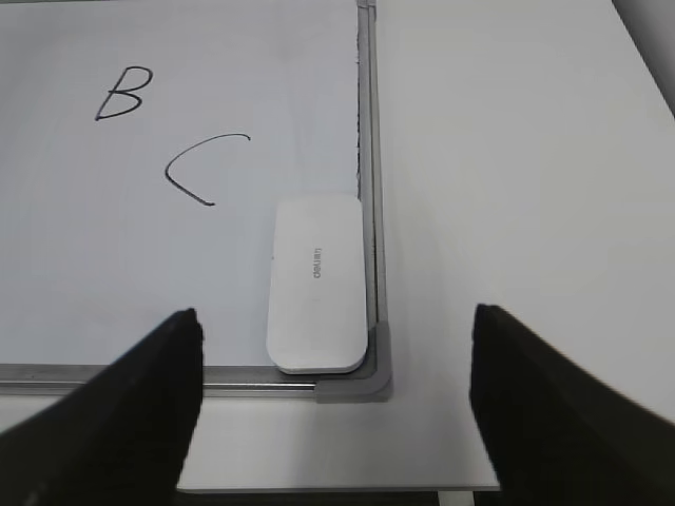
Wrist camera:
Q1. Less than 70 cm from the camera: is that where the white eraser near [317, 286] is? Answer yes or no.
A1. yes

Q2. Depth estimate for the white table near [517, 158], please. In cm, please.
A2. 44.0 cm

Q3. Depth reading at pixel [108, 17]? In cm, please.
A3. 56.7 cm

